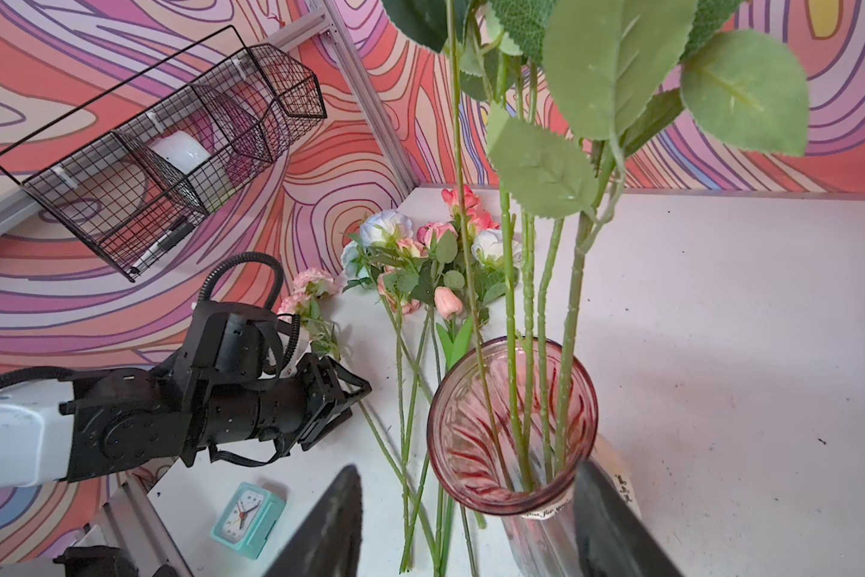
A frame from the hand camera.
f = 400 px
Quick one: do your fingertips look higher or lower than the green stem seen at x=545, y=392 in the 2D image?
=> lower
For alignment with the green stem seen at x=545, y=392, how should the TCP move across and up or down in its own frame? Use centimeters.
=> right 5.2 cm, down 8.5 cm
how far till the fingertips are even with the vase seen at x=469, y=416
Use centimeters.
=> around 12.5 cm
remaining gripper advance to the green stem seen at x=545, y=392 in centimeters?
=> around 11.4 cm
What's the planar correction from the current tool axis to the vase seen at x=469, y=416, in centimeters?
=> right 0.8 cm, down 11.5 cm
